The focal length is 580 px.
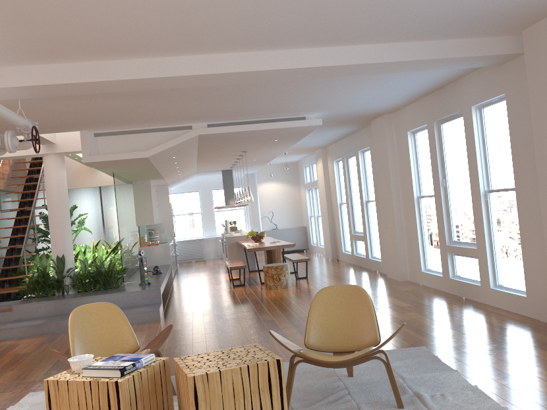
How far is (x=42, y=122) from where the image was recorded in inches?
281

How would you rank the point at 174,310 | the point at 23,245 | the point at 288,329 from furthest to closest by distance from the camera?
1. the point at 23,245
2. the point at 174,310
3. the point at 288,329

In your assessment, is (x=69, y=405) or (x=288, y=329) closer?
(x=69, y=405)

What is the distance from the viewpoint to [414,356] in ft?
16.4

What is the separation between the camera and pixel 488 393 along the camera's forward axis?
3.92 meters

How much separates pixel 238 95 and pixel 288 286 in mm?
4319

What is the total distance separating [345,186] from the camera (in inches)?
501

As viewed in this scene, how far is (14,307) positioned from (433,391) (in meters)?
6.47

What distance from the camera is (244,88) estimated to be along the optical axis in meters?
6.32

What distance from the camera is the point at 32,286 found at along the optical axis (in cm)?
909

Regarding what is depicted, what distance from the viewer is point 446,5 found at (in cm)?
446

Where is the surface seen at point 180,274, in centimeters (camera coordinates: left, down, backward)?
(226, 169, -1432)

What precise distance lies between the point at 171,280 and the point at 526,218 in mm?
8662

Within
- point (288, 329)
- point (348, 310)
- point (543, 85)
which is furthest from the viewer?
point (288, 329)

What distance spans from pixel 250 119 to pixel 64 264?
3633 millimetres

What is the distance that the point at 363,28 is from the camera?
4.85 m

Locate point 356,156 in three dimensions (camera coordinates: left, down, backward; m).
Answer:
(-1.66, -0.96, -11.62)

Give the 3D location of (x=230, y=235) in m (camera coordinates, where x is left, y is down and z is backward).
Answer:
(1.00, 0.72, -13.83)

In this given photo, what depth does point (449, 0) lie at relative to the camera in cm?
436

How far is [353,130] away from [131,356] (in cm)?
828

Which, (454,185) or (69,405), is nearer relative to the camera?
(69,405)

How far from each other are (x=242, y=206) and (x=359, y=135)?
498 centimetres

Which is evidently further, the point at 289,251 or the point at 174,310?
the point at 289,251
